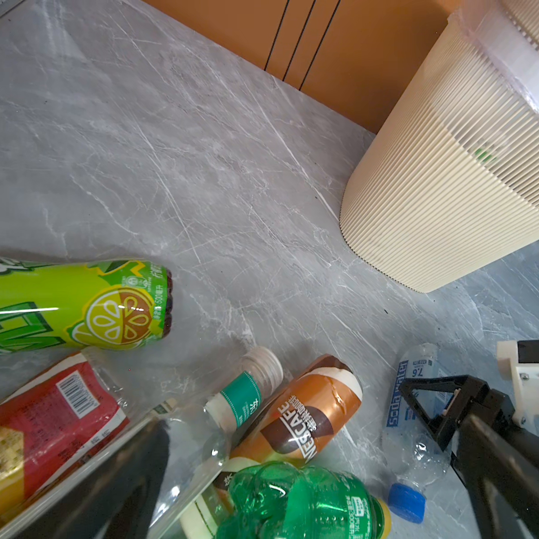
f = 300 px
1. If the camera image were accidentally flipped horizontally once, which side of the gripper would the yellow-green bottle at (25, 303) be on, right or left?
Right
2. In normalised coordinates running from -1 at the right edge to +1 at the left edge, is the red-labelled bottle at (34, 420)'s horizontal coordinate negative or positive?
Positive
3. Which of the brown coffee bottle at (304, 420) or the red-labelled bottle at (34, 420) would a right-to-left scan of the image pass over second?
The red-labelled bottle
4. If you cropped inward from the left edge of this photo, which would be cut off first, the yellow-green bottle at (25, 303) or the brown coffee bottle at (304, 420)?
The yellow-green bottle
